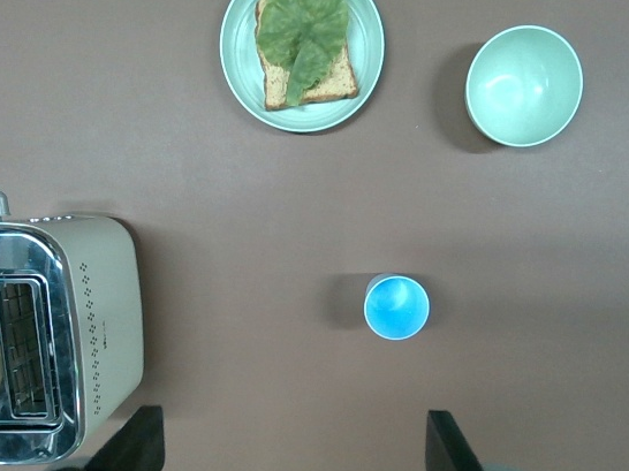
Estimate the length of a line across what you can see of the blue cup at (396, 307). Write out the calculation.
True size: about 8.6 cm
Edges: (396, 274), (396, 339)
Size in the image = 339 - 274 = 65 px
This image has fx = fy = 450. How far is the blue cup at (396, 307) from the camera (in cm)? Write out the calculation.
Depth = focal length * true size / size in the image = 450 * 8.6 / 65 = 59.5 cm
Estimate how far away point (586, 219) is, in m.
0.592
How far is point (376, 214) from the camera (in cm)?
59.5
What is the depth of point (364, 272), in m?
0.607
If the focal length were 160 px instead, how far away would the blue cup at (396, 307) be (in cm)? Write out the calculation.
Depth = focal length * true size / size in the image = 160 * 8.6 / 65 = 21.2 cm
